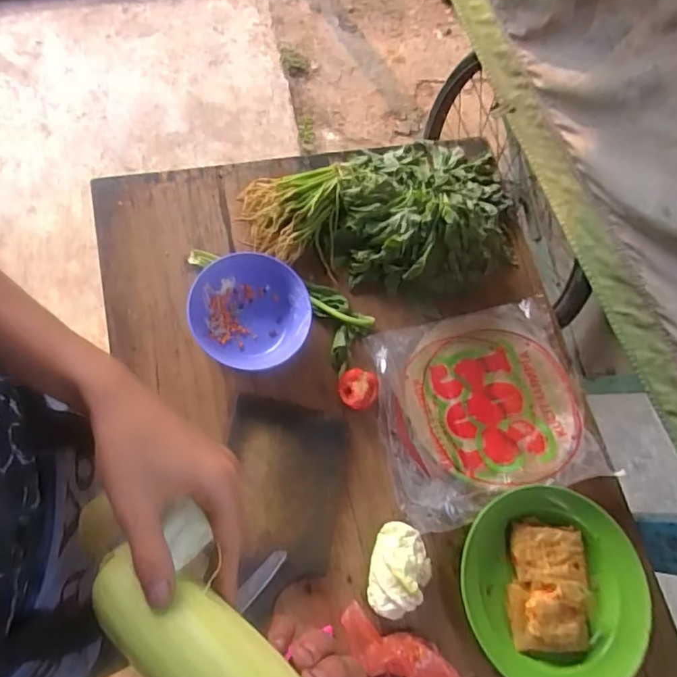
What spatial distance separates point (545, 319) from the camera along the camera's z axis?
30.73 inches

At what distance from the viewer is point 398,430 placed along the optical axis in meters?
0.686

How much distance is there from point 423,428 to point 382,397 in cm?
6.4

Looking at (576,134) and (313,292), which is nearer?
(313,292)

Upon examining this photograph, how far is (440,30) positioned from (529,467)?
214.5cm

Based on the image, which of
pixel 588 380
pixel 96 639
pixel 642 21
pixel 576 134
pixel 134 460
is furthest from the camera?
pixel 588 380

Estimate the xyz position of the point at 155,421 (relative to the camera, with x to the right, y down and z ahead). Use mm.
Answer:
(-110, 49, 303)

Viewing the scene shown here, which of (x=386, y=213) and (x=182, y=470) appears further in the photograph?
(x=386, y=213)

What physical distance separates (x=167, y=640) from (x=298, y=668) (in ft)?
0.232

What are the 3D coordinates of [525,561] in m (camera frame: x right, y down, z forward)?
(0.212, 0.260, 0.686)

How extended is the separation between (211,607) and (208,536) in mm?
37

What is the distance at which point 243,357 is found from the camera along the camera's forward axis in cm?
64.0

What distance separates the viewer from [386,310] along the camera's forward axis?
0.727 meters

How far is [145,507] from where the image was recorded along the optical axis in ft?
0.940

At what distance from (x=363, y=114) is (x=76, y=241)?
1141 millimetres

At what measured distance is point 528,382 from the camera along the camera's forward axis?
0.756 meters

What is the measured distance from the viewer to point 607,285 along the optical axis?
110.4 centimetres

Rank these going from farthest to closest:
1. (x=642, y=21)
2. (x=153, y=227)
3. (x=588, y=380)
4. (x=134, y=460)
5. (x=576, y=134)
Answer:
(x=588, y=380) → (x=576, y=134) → (x=642, y=21) → (x=153, y=227) → (x=134, y=460)

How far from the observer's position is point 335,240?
727mm

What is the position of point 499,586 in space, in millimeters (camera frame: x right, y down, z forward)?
(181, 291, 683)

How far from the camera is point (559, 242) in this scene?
1415 mm

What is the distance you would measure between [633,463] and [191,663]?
196.5cm

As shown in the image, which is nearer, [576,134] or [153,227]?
[153,227]
